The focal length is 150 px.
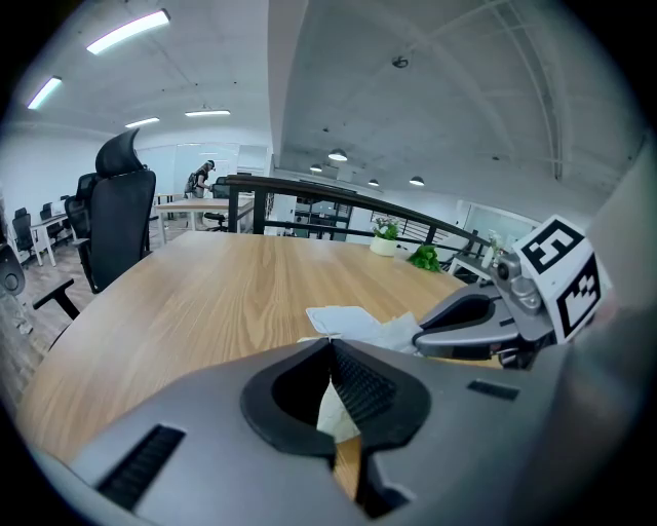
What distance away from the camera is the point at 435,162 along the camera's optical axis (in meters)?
4.171

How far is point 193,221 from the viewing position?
6.654ft

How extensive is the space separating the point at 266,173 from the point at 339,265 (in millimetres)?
5191

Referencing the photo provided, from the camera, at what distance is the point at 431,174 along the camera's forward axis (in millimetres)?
4799

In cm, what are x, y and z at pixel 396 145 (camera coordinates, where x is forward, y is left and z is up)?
(411.4, -224.4, 383.6)

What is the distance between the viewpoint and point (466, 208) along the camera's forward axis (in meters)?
4.009

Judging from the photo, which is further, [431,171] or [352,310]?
[431,171]

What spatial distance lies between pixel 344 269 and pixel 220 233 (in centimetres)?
55.5

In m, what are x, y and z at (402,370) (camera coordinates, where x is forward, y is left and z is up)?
(0.056, -0.033, -0.047)

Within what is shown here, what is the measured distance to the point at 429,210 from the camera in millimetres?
5115

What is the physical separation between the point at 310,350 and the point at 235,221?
3.026 ft

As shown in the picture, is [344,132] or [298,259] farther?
[344,132]

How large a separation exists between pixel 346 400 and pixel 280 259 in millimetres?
431

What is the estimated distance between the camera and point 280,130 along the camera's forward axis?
7.737ft

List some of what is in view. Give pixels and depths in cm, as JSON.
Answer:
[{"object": "wet wipe", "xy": [395, 332], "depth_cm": 16.2}]

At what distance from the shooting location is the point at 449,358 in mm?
115

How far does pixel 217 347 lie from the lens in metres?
0.170
